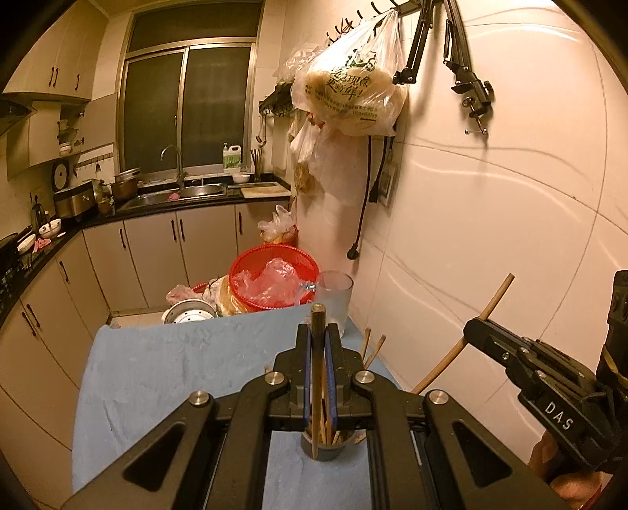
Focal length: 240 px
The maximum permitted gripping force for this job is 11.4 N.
<question>Which one is more in the foreground, the white wall at (491, 220) or the blue cloth at (177, 365)?</question>
<answer>The white wall</answer>
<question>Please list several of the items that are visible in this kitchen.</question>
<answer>Visible items include a sink, a faucet, cabinets, a window, plastic bags, a red basket, a clear pitcher and wooden sticks.</answer>
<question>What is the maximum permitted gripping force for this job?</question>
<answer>The maximum permitted gripping force is 11.4 N.</answer>
<question>The point at (328, 449) is how far from the camera? (in metres) Roughly is fine.</question>
<answer>0.26 m</answer>
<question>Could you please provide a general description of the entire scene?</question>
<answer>The photo shows a kitchen with light-coloured cabinets, a dark countertop and a metal sink beneath a window. In the foreground, a black gripper holds a wooden stick above a container of similar sticks on a surface with a blue covering. Plastic bags hang from hooks on the pale tiled wall to the right.</answer>
